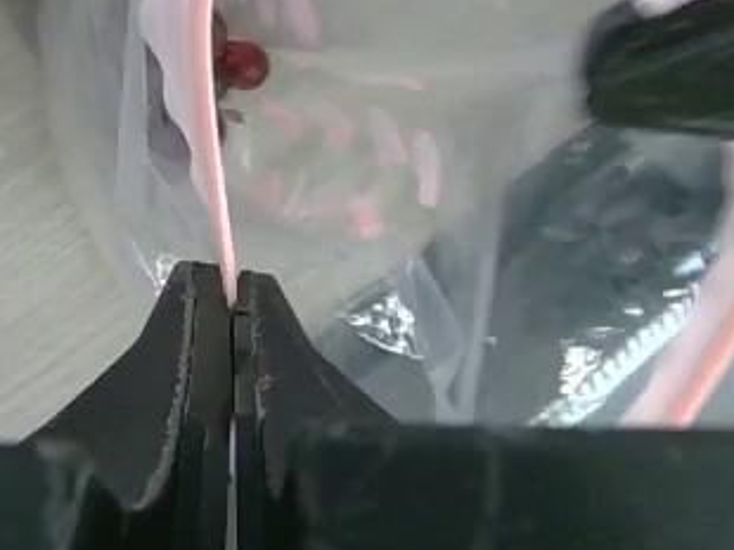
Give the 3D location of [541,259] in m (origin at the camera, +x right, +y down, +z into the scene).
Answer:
(0.110, -0.011, 0.618)

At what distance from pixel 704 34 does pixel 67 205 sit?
339 mm

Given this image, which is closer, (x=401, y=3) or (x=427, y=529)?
(x=427, y=529)

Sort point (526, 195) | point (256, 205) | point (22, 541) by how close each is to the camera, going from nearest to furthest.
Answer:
1. point (22, 541)
2. point (256, 205)
3. point (526, 195)

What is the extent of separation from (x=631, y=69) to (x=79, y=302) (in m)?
0.344

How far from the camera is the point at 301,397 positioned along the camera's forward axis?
0.094 m

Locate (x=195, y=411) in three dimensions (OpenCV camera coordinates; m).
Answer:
(-0.017, 0.013, 0.092)

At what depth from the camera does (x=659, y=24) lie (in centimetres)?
13.9

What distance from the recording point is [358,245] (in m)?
0.537

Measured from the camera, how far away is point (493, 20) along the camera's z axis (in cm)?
55.4

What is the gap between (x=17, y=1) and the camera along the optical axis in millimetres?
382

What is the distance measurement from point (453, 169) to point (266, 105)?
0.141 metres

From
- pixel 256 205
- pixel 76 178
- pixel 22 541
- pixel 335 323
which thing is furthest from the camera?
pixel 335 323

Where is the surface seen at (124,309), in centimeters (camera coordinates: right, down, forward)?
(-11.8, 1.7, 44.6)

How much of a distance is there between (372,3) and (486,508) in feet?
1.601

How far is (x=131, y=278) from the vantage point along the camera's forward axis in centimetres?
44.3

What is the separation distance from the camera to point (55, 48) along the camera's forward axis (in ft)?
1.278

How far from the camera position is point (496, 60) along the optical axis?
56.4cm

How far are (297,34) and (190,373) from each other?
0.397 m

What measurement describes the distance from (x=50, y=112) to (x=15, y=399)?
0.136m

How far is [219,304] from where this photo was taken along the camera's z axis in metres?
0.129

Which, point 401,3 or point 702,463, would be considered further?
point 401,3

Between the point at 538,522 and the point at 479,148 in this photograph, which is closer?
the point at 538,522
